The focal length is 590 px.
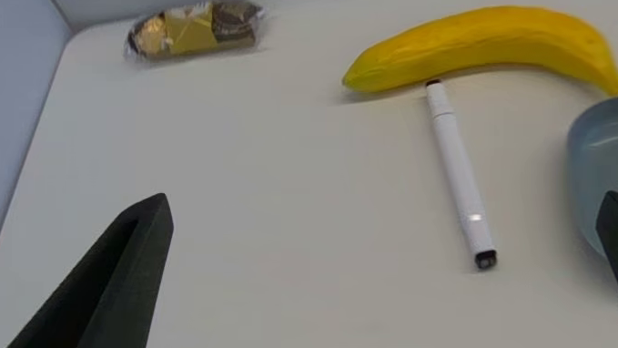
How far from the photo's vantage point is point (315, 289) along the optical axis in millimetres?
369

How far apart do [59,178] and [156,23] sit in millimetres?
157

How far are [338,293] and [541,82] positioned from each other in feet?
0.721

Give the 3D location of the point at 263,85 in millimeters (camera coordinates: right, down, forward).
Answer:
(-37, -72, 500)

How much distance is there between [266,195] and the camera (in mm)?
426

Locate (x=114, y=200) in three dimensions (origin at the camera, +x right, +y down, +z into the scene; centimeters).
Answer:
(-14.7, 2.2, 45.6)

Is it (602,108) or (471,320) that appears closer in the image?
(471,320)

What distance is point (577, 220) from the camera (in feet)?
1.162

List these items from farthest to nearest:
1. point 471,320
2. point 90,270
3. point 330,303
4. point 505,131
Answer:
1. point 505,131
2. point 330,303
3. point 471,320
4. point 90,270

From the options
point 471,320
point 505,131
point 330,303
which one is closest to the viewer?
point 471,320

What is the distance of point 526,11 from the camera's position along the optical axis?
0.429m

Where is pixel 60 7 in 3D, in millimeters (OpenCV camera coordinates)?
(-238, -158, 601)

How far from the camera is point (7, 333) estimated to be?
403 millimetres

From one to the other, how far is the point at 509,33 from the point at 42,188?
378 millimetres

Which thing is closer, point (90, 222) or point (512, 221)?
point (512, 221)

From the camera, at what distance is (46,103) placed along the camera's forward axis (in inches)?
21.64

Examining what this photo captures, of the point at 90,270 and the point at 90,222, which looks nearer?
the point at 90,270

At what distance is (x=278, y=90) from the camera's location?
491mm

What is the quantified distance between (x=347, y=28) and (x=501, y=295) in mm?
280

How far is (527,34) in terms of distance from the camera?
1.381 feet

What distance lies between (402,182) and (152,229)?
0.308 metres

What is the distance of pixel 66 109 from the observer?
538 mm

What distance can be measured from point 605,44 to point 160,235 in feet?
1.273
